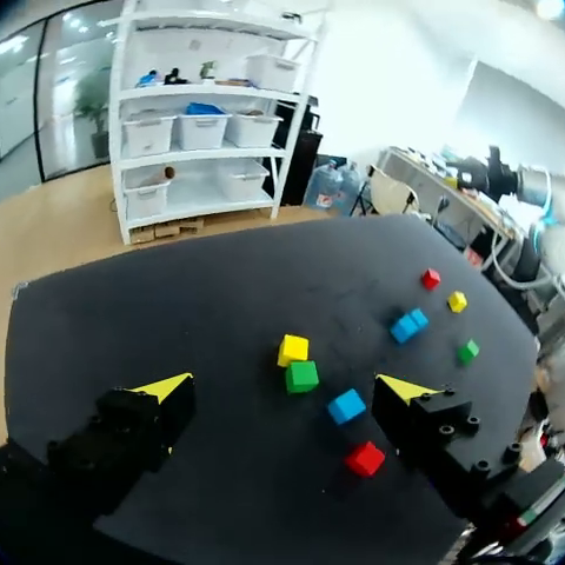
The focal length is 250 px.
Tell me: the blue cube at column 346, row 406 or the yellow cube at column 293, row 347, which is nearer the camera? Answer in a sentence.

In this photo, of the blue cube at column 346, row 406 and the yellow cube at column 293, row 347, the one closer to the camera is the blue cube.

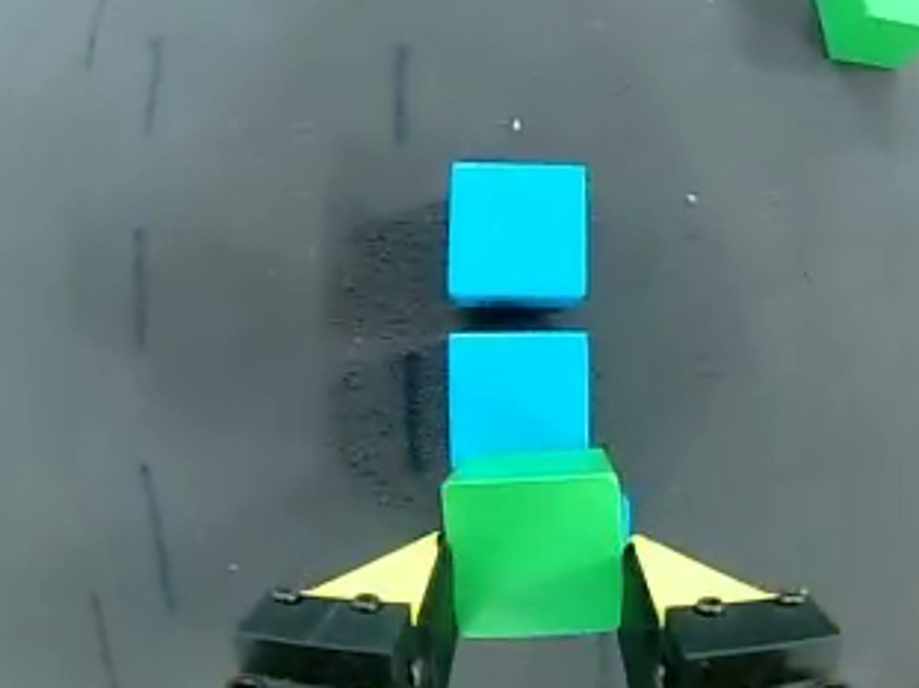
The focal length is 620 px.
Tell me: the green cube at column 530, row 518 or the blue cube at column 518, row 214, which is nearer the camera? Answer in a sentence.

In this photo, of the green cube at column 530, row 518 and the blue cube at column 518, row 214, the one closer to the camera is the green cube.

